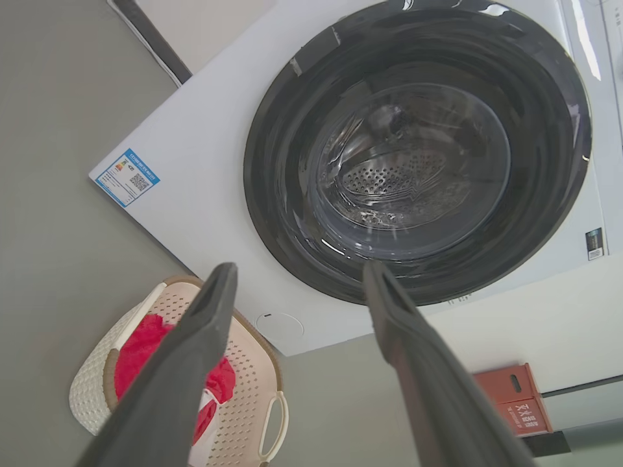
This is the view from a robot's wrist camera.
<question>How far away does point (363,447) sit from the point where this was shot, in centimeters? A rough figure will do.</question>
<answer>96</answer>
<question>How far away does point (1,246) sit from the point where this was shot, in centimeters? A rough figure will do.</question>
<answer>41</answer>
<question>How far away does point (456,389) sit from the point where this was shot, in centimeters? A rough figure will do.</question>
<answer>6</answer>
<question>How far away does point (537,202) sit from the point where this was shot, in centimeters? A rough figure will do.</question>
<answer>47</answer>
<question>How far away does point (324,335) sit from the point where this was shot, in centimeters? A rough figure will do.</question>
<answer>74</answer>
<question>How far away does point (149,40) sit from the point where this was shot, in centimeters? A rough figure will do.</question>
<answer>91</answer>
